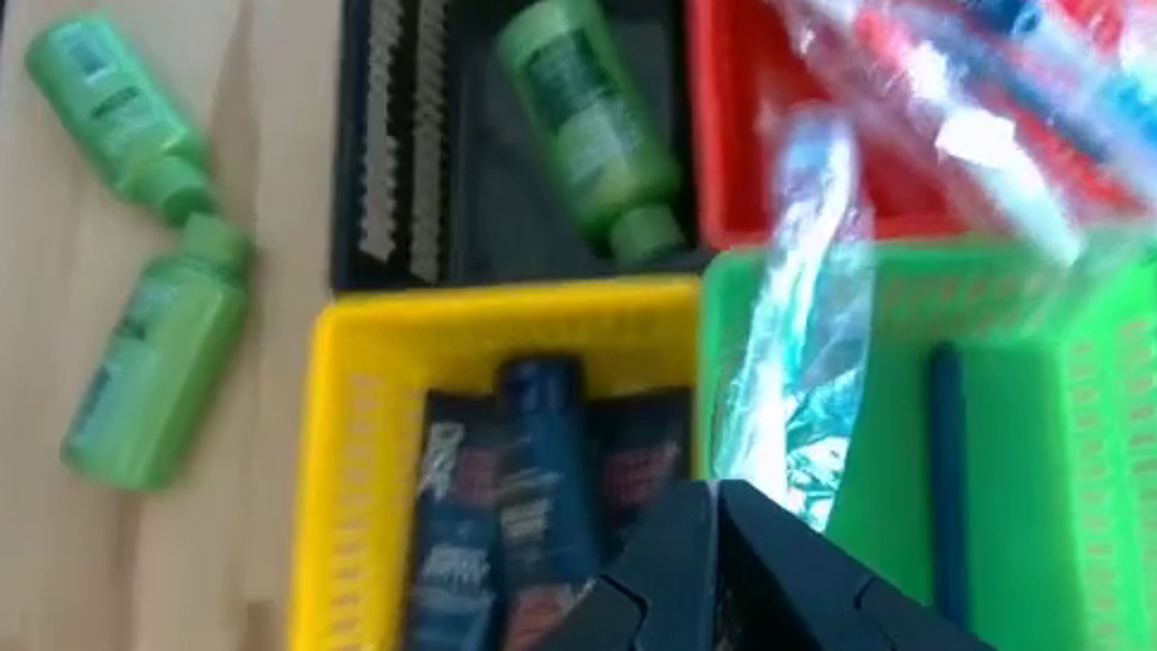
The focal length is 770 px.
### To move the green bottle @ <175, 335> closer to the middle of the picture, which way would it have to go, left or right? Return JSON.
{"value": "right"}

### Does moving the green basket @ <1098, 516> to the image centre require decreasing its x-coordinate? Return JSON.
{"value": "yes"}

